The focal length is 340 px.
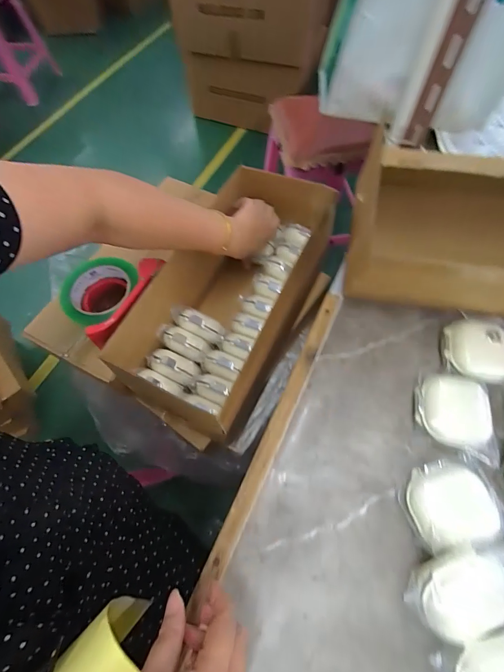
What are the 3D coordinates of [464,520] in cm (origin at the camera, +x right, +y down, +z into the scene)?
(19.9, 17.2, 32.2)

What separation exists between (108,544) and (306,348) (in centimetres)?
32.8

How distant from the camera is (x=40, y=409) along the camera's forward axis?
92.7 centimetres

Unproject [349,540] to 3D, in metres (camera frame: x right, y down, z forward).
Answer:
(0.098, 0.205, 0.345)

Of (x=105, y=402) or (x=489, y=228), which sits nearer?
(x=489, y=228)

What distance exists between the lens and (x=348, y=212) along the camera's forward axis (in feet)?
3.72

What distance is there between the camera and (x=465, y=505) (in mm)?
330

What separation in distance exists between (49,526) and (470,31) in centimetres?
66.4

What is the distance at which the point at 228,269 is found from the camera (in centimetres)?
62.0

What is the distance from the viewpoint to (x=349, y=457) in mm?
384

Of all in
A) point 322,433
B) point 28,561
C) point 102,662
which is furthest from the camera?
point 322,433

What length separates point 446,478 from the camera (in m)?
0.34

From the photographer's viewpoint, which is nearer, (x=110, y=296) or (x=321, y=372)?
(x=321, y=372)

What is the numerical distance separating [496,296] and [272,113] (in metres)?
0.93

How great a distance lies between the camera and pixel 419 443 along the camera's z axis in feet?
1.24

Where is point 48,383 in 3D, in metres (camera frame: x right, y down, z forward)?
(-0.577, 0.134, 0.946)

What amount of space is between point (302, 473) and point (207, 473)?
56.6 centimetres

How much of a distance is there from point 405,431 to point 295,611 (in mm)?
210

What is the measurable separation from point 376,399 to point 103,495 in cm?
35.5

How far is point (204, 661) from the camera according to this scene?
0.757 ft

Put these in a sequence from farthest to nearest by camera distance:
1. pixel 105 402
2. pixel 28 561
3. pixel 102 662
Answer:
pixel 105 402, pixel 28 561, pixel 102 662

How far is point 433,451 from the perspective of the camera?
0.37 meters

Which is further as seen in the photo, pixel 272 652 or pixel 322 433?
pixel 322 433
